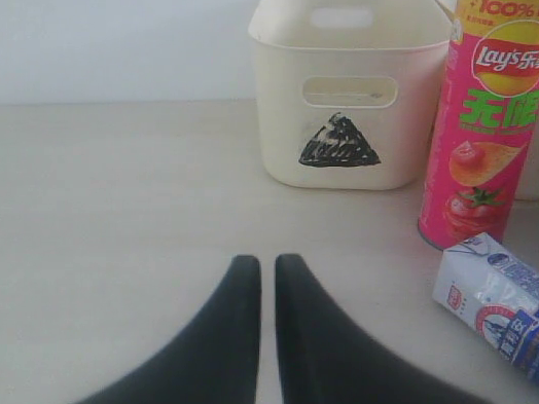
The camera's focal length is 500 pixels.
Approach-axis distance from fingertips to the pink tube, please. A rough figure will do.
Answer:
237 mm
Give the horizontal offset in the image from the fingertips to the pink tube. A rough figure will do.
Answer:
right by 152 mm
